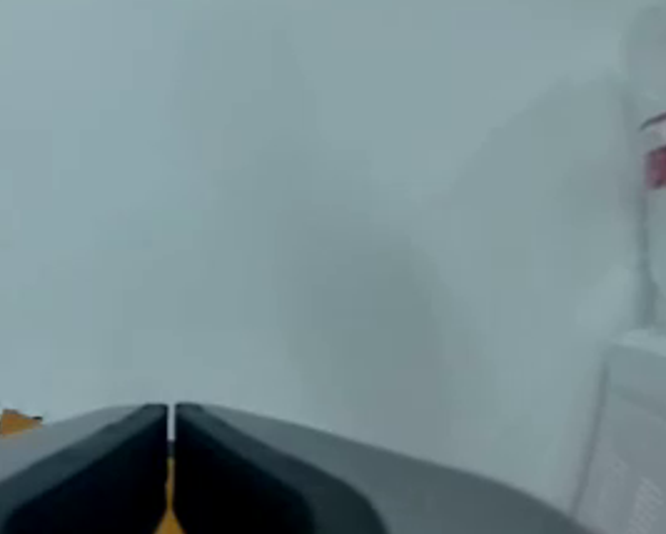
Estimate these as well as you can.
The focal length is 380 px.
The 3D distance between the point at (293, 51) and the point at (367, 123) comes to 17 cm.
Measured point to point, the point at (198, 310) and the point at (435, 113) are 49 cm apart.
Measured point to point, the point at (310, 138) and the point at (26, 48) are 62 cm apart.
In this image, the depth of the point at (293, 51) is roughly 57 cm.
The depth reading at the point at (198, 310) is 59 cm.
